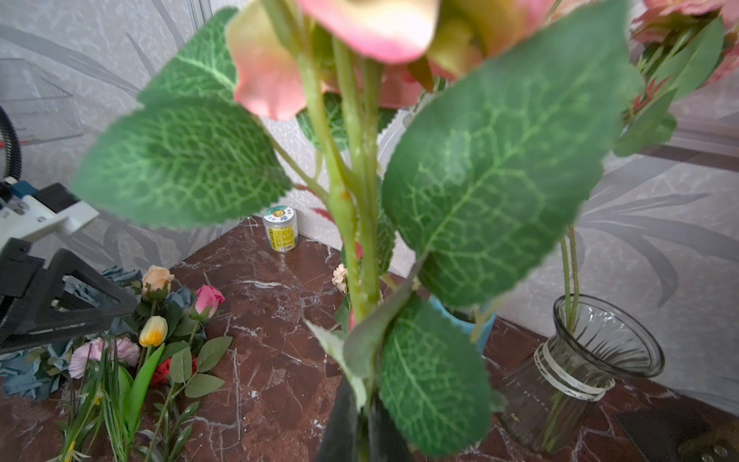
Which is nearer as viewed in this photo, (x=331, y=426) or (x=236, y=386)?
(x=331, y=426)

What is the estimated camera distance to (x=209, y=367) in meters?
0.436

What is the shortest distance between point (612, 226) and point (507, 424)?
0.338m

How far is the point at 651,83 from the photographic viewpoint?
0.220m

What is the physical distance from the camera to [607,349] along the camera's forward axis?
0.309 meters

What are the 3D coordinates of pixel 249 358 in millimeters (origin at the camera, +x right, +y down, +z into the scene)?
(-199, 209, 464)

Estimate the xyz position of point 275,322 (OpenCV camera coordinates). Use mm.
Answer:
(-173, 169, 523)

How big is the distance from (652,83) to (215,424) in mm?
623

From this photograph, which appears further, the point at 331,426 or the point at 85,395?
the point at 85,395

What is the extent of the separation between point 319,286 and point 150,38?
1.926 feet

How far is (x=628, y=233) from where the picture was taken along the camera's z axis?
0.415 meters

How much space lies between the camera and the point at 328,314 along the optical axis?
546 mm

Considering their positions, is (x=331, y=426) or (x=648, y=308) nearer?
(x=331, y=426)

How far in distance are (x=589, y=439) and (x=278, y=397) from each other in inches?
19.15

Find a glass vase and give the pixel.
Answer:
(591,360)

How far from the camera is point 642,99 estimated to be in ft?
0.732

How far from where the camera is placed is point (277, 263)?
653mm

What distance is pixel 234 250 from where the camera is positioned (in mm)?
680
